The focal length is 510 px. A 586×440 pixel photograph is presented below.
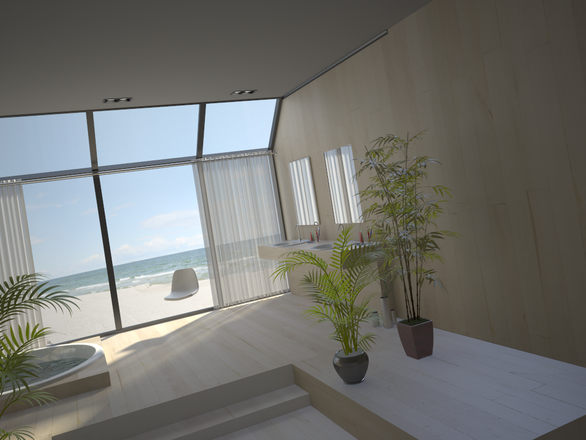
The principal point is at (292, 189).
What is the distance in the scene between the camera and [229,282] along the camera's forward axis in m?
7.01

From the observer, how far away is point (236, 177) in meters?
7.15

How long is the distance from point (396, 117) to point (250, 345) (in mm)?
2613

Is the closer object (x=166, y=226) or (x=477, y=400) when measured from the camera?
(x=477, y=400)

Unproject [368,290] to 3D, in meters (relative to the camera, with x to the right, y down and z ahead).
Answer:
(0.79, 1.06, 5.33)

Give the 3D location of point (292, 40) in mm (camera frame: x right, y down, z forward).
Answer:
(-8, -1329, 4520)

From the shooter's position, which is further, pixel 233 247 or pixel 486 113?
pixel 233 247

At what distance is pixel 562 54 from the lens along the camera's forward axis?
3102 mm

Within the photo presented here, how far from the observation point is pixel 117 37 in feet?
12.4

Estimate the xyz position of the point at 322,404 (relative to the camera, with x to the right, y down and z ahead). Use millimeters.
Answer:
(219, 1596, 3772)

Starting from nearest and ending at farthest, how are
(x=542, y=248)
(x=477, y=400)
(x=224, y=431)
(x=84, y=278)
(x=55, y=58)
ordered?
(x=477, y=400), (x=542, y=248), (x=224, y=431), (x=55, y=58), (x=84, y=278)

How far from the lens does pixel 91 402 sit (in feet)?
13.3

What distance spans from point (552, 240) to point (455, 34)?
66.4 inches

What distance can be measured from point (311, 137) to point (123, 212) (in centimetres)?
1165

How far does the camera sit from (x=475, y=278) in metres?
4.05

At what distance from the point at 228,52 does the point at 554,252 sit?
3.10 m

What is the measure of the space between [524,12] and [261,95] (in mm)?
3882

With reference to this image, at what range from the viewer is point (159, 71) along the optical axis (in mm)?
4832

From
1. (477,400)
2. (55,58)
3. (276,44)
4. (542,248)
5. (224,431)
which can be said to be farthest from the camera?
(276,44)

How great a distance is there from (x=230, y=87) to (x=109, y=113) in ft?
38.8

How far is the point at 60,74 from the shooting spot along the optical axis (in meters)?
4.46

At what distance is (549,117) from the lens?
128 inches

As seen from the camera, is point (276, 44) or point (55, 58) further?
point (276, 44)
